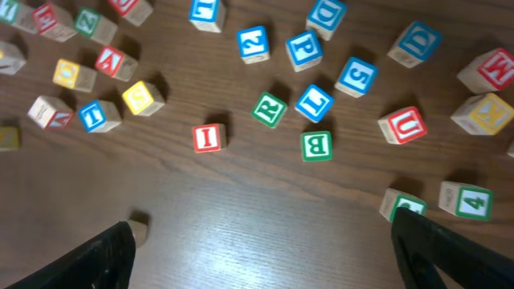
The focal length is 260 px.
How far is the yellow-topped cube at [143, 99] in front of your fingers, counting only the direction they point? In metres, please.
0.222 m
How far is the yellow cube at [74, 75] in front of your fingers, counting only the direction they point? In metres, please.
0.246 m
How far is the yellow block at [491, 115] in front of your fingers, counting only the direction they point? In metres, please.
0.166 m
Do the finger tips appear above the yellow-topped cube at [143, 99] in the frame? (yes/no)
no
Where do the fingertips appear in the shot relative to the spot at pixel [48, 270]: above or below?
above
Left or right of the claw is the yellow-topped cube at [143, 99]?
left
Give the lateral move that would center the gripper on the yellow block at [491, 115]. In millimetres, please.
right: 226 mm
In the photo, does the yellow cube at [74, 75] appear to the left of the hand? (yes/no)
yes
